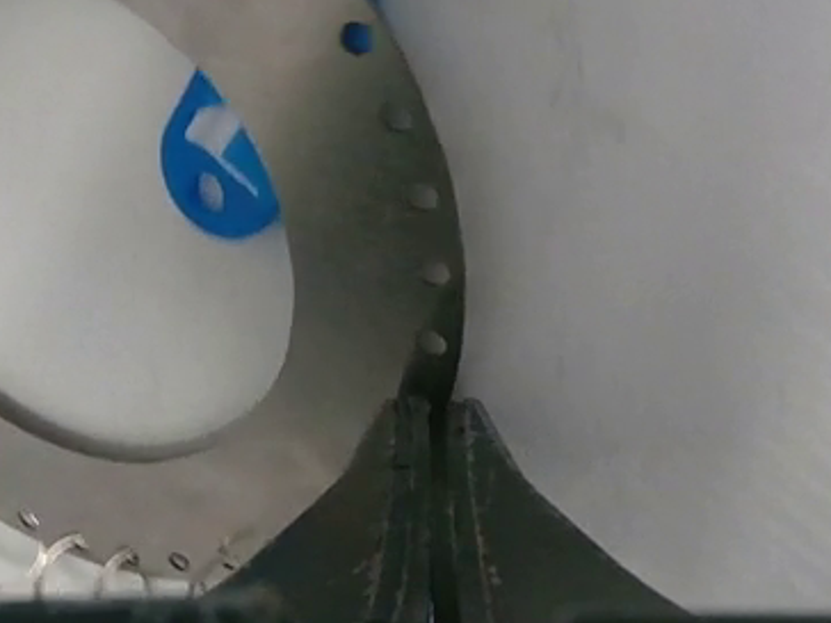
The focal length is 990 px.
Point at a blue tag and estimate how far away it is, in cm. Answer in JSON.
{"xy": [208, 158], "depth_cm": 15.1}
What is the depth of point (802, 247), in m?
0.132
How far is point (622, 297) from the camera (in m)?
0.143
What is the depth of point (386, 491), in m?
0.101
